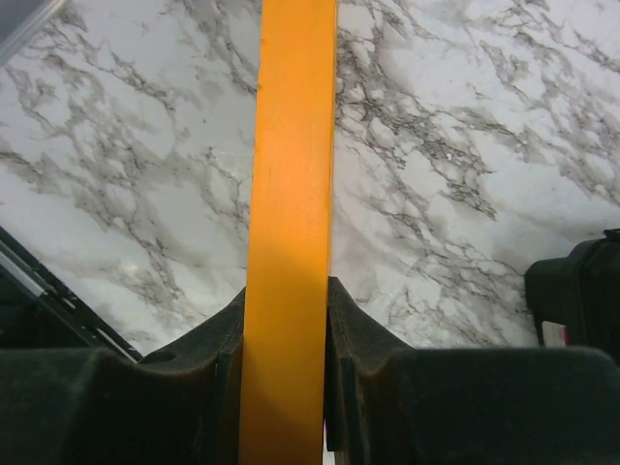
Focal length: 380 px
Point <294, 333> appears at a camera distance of 4 inches.
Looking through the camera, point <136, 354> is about 16 inches away.
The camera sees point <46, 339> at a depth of 16 inches.
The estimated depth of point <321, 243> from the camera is 4 inches.
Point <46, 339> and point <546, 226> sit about 23 inches from each other.
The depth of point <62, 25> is 17 inches.
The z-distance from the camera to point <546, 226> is 17 inches.
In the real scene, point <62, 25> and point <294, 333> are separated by 21 inches, point to point.
